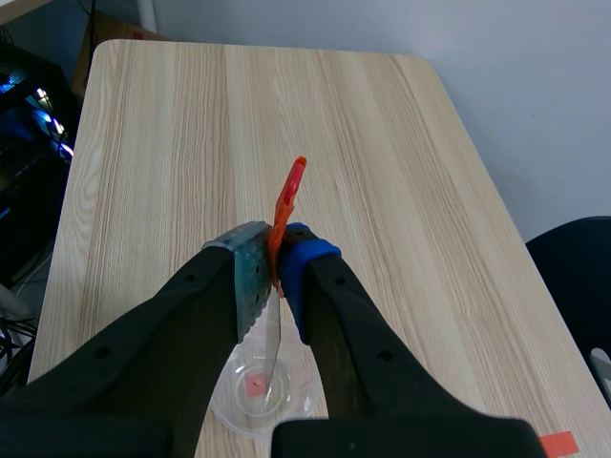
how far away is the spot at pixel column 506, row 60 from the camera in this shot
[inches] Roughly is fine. It's roughly 26 in from the lens.
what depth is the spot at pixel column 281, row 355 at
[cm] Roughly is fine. 39 cm.
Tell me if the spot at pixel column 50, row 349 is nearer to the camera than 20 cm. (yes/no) no
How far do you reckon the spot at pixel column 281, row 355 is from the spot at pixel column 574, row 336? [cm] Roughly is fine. 44 cm or so.
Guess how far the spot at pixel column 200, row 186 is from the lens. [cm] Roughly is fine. 48 cm.
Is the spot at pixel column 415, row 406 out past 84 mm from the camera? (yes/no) no
